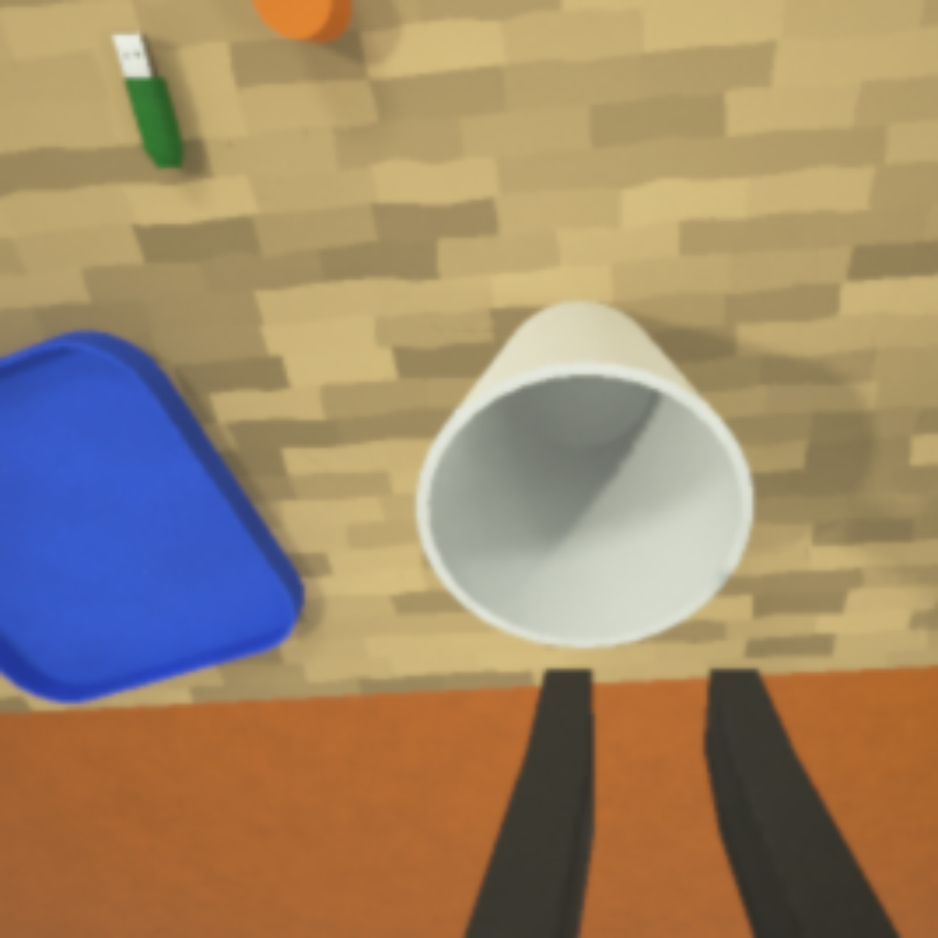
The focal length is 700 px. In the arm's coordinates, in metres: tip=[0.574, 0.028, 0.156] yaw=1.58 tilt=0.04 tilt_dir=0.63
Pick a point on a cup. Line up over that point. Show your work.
Cup: pixel (582, 488)
Going straight down, the gripper lands at: (609, 394)
Offset right in the picture ≈ -0.011 m
Offset up in the picture ≈ -0.027 m
Picture right, in the arm's axes = (cos(yaw), sin(yaw)) = (cos(1.58), sin(1.58)) = (-0.009, 1.000)
Picture up, in the arm's axes = (-sin(yaw), cos(yaw)) = (-1.000, -0.009)
Move = offset right × picture right + offset up × picture up = -0.011 × (-0.009, 1.000) + (-0.027) × (-1.000, -0.009) = (0.027, -0.011) m
Target = tip + move = (0.574, 0.028) + (0.027, -0.011) = (0.601, 0.017) m
Distance to move = √(0.027² + (-0.011)²) = 0.029 m
Lined up before moving (within 0.02 m)? 0.029 ≥ 0.02, so no
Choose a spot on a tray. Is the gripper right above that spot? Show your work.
Tray: pixel (64, 519)
Going straight down, the gripper lands at: (609, 394)
Offset right in the picture ≈ -0.241 m
Offset up in the picture ≈ -0.054 m
Picture right, in the arm's axes = (cos(yaw), sin(yaw)) = (cos(1.58), sin(1.58)) = (-0.009, 1.000)
Picture up, in the arm's axes = (-sin(yaw), cos(yaw)) = (-1.000, -0.009)
Move = offset right × picture right + offset up × picture up = -0.241 × (-0.009, 1.000) + (-0.054) × (-1.000, -0.009) = (0.056, -0.241) m
Target = tip + move = (0.574, 0.028) + (0.056, -0.241) = (0.630, -0.213) m
Distance to move = √(0.056² + (-0.241)²) = 0.247 m
Lined up (within 0.02 m)? 0.247 ≥ 0.02, so no
